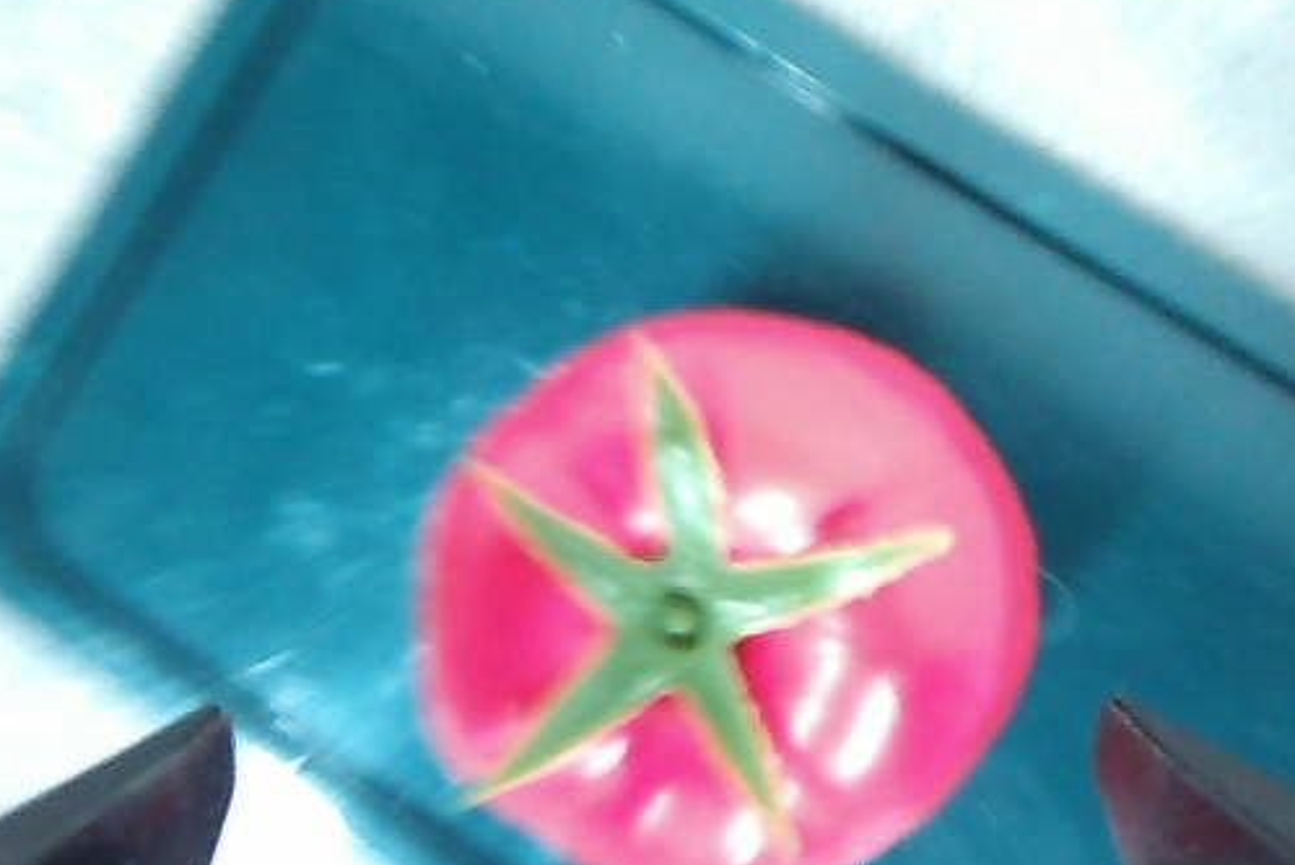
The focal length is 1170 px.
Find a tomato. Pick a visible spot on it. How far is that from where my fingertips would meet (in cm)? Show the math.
Where the fingertips would meet: at (673, 740), depth ~ 12.3 cm
Tomato: at (727, 564), depth ~ 13.0 cm
Ahead = object depth - fingertip depth = 13.0 - 12.3 = 0.7 cm
Right of the fingertips ~ 0.6 cm
Down from the fingertips ~ -1.8 cm
Distance = sqrt(ahead**2 + right**2 + down**2) = sqrt(0.7**2 + 0.6**2 + (-1.8)**2) = 2.0 cm
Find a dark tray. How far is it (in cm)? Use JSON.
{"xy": [484, 123], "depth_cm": 20.2}
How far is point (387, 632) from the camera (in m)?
0.202
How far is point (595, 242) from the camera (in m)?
0.200
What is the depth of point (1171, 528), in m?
0.190
